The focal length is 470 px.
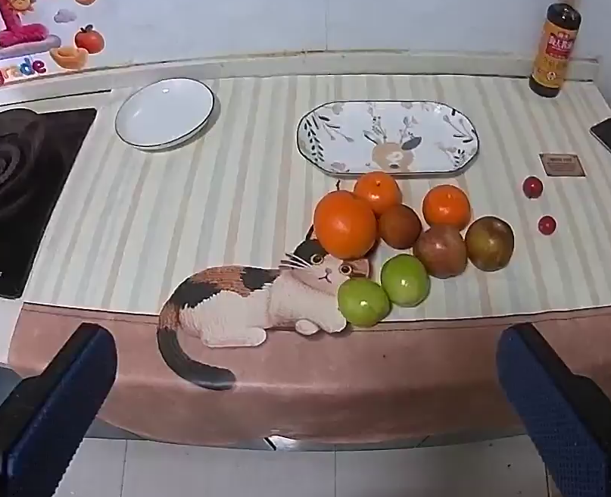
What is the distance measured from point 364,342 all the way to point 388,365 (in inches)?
1.58

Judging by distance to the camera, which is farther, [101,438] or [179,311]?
[101,438]

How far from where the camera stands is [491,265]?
546mm

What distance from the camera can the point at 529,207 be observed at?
61.9 cm

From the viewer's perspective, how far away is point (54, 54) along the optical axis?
765 millimetres

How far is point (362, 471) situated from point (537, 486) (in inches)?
19.77

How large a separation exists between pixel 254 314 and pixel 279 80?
0.454 meters

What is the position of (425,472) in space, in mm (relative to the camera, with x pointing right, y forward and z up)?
(317, 1124, -611)

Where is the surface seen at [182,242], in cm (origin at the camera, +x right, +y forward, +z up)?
(-16.9, 62.4, 0.7)

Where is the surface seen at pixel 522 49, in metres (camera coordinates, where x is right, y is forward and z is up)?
(0.409, 0.743, 0.360)

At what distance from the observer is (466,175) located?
2.155 ft

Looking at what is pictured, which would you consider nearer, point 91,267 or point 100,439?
point 91,267

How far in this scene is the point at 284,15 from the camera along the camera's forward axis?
0.713m

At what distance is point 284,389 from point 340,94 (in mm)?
508

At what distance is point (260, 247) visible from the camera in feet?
2.005

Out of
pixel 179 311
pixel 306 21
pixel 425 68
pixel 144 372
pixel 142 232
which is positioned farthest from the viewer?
pixel 425 68

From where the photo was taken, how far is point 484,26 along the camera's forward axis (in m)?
0.709

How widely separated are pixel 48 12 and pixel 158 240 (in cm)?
49.9

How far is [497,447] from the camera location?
114.0 cm

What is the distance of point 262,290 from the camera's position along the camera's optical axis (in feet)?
1.893

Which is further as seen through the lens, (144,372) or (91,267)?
(91,267)

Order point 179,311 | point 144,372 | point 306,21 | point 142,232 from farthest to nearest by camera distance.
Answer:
point 306,21 → point 142,232 → point 179,311 → point 144,372
